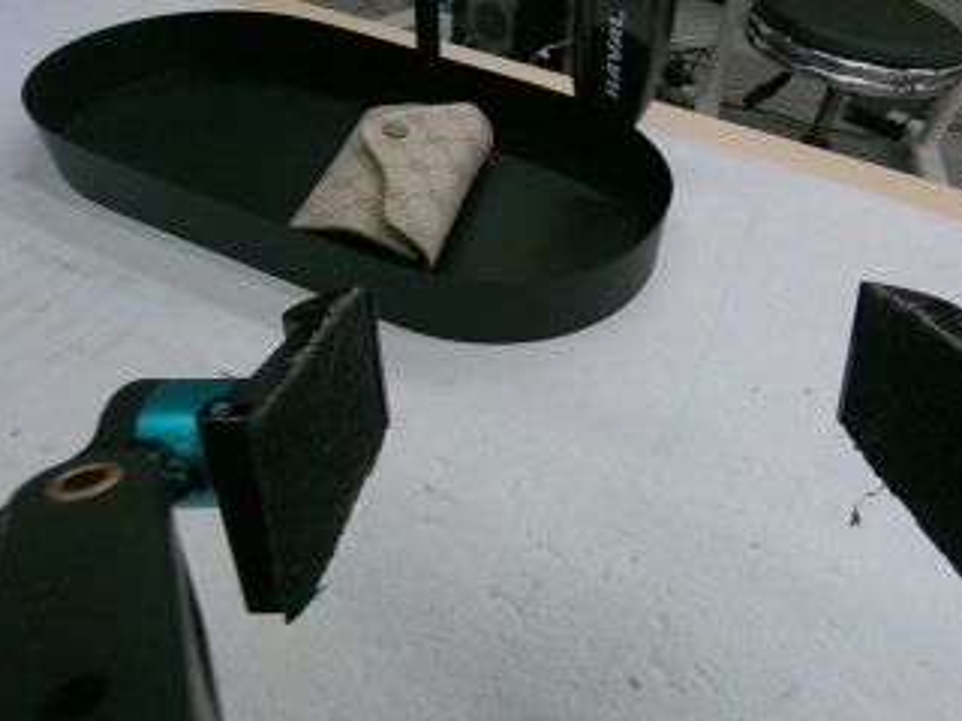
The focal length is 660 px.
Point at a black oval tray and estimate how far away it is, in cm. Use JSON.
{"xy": [196, 109], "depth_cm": 33.6}
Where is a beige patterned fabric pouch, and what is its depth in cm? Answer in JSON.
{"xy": [386, 196], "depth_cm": 24.8}
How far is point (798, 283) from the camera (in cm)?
29.0
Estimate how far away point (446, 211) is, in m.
0.261
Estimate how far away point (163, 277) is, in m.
0.250
